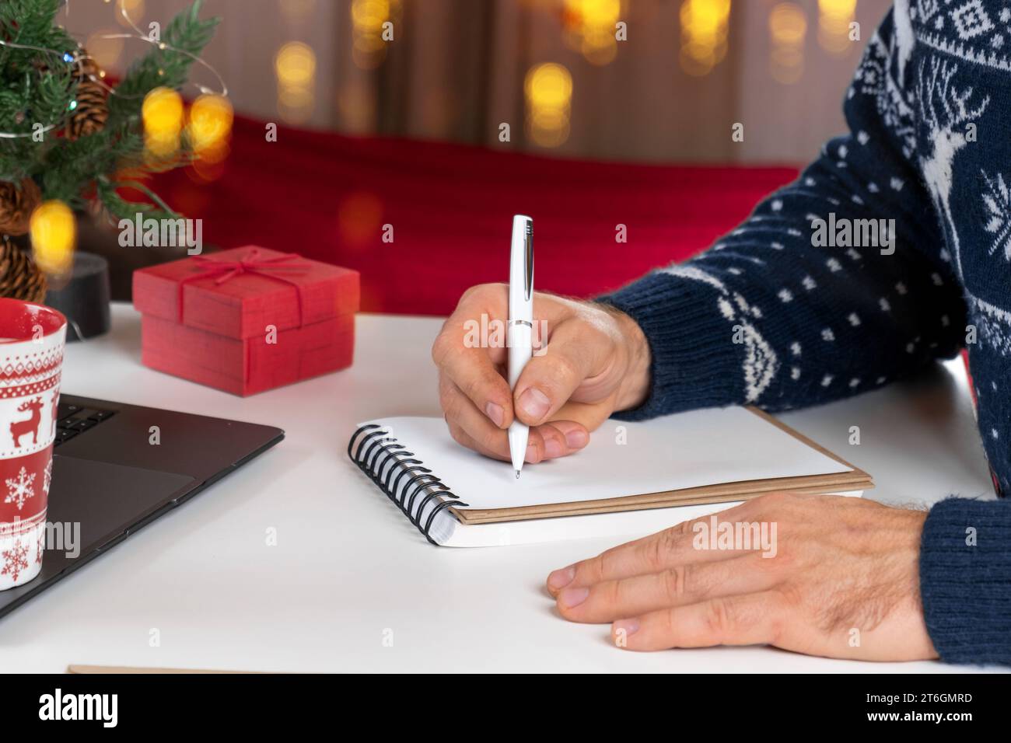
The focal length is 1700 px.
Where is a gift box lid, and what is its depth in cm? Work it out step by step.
Pixel: (245, 290)
Endpoints: (134, 292), (358, 290)
Apparent size = √((358 - 134)² + (292 - 290)²) = 224 px
Physical size ≈ 13.6 cm
Distance = focal length · physical size / apparent size = 1700 · 13.6 / 224 = 103.2 cm
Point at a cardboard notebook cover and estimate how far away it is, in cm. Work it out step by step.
Pixel: (687, 494)
Endpoints: (457, 518), (866, 473)
Apparent size = √((866 - 457)² + (518 - 473)²) = 411 px
Physical size ≈ 20.3 cm
Distance = focal length · physical size / apparent size = 1700 · 20.3 / 411 = 84.0 cm
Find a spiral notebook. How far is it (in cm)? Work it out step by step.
Pixel: (595, 476)
Endpoints: (376, 484), (865, 472)
Apparent size = √((865 - 376)² + (484 - 472)²) = 489 px
Physical size ≈ 24.6 cm
Distance = focal length · physical size / apparent size = 1700 · 24.6 / 489 = 85.5 cm
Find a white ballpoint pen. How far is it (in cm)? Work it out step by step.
Pixel: (521, 323)
Endpoints: (516, 477), (521, 214)
Apparent size = √((521 - 516)² + (477 - 214)²) = 263 px
Physical size ≈ 13.1 cm
Distance = focal length · physical size / apparent size = 1700 · 13.1 / 263 = 84.7 cm
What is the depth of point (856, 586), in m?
0.737
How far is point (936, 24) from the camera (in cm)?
93.8
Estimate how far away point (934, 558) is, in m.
0.736
